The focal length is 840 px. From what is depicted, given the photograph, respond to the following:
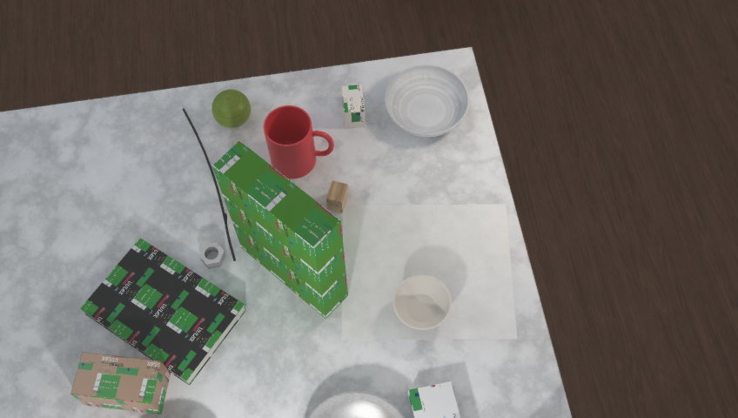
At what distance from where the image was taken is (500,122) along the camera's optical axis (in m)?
2.397

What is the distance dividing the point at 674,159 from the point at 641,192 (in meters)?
0.147

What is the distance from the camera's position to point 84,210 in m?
1.526

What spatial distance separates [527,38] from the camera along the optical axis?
2.531 meters

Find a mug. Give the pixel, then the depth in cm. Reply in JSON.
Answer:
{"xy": [291, 131], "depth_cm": 155.9}

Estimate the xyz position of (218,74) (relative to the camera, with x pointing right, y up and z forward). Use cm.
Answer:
(-44.3, 39.7, 248.6)

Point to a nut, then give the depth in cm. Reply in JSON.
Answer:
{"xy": [216, 260], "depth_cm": 145.5}

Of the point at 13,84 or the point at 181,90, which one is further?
the point at 13,84

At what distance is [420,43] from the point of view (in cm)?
252.8

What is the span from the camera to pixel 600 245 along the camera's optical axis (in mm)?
2217

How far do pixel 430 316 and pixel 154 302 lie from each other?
0.464m

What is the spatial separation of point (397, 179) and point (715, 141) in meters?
1.233

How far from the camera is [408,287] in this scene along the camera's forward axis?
143.1 centimetres

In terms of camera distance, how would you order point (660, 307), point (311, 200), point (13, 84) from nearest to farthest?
point (311, 200) → point (660, 307) → point (13, 84)

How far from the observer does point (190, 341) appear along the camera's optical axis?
4.537ft

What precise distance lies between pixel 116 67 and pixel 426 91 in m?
1.244

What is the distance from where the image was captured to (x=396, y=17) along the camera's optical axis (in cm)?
257.5

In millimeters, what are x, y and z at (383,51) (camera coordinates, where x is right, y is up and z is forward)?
(43, 469, 2516)

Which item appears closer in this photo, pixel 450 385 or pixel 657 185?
pixel 450 385
